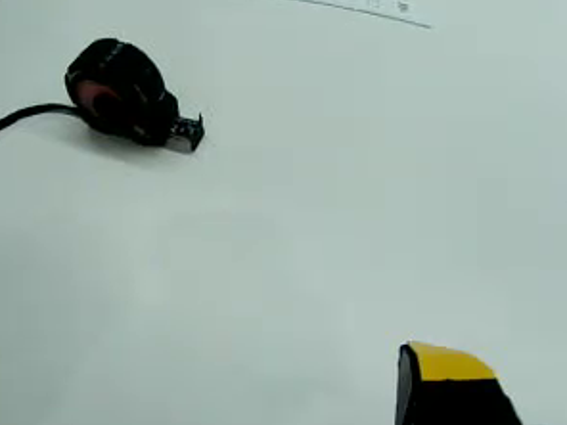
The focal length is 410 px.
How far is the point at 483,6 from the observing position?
0.52 m

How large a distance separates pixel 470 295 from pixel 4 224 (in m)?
0.37

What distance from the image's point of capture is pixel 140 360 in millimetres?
239

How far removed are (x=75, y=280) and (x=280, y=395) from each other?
0.16 meters

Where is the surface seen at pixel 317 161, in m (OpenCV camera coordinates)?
(0.028, -0.041, 0.334)

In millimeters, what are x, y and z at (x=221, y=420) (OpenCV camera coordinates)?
(-30, 128, 224)

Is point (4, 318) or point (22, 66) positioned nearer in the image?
point (4, 318)

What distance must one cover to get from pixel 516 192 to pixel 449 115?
10.2cm

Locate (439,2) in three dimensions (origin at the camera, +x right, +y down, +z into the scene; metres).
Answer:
(0.245, -0.285, 0.505)

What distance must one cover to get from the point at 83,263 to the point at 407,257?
237 millimetres

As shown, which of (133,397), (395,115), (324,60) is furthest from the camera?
(324,60)

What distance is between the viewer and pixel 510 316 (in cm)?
26.9

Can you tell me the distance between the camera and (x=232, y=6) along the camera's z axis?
18.29 inches

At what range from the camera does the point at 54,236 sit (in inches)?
11.01

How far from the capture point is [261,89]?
1.247 feet

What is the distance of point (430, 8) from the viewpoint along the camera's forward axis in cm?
49.3

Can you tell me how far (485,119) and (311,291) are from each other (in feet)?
0.85

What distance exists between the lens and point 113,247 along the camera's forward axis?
279mm

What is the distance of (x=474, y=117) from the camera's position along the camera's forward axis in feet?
1.24

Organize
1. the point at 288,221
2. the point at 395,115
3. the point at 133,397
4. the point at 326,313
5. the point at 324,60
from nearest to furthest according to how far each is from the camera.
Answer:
the point at 133,397, the point at 326,313, the point at 288,221, the point at 395,115, the point at 324,60

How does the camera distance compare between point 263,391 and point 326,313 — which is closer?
point 263,391

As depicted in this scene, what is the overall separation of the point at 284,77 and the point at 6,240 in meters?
0.30

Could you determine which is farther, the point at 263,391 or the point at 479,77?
the point at 479,77
